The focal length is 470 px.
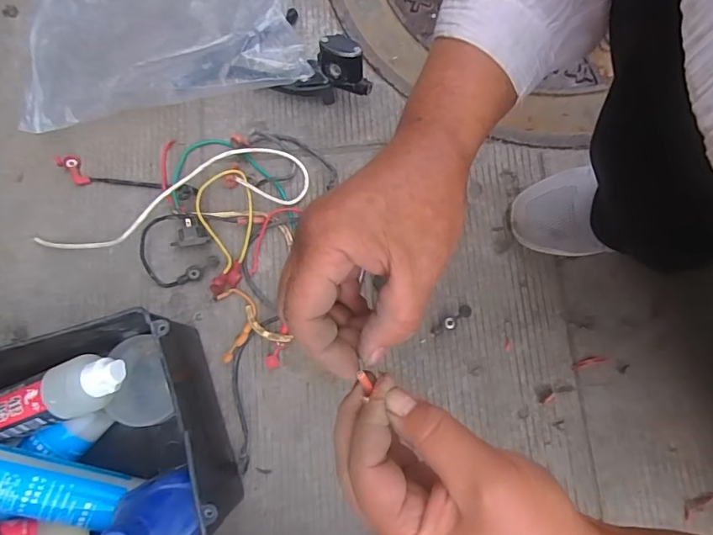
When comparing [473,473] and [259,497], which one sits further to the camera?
[259,497]

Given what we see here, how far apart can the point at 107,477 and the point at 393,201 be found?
0.400 metres

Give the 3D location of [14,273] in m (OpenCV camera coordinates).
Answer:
(-0.386, 0.007, 0.532)

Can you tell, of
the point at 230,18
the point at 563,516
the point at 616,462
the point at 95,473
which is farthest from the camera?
the point at 230,18

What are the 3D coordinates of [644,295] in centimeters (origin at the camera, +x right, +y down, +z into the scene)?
(31.8, 3.1, 51.9)

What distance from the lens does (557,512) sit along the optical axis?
0.194 m

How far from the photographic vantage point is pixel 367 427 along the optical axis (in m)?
0.218

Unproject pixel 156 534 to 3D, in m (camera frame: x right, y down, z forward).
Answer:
(-0.136, 0.182, 0.322)

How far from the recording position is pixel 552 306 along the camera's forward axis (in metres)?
0.516

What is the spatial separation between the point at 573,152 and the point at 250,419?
0.477 meters

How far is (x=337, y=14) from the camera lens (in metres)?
0.604

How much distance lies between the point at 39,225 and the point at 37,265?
4.8 centimetres

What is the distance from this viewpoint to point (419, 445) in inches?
8.28

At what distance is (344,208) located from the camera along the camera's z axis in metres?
0.213

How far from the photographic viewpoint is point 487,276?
0.525m

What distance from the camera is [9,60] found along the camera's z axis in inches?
23.80

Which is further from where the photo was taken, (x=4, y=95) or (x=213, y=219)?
(x=4, y=95)

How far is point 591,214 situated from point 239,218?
0.375 metres

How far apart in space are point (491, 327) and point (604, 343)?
0.122 meters

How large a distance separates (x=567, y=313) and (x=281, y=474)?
0.350 meters

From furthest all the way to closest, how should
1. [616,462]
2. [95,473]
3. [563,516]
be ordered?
[616,462] > [95,473] > [563,516]

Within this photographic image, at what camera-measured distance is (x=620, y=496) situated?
471 mm

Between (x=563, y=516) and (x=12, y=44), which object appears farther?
(x=12, y=44)
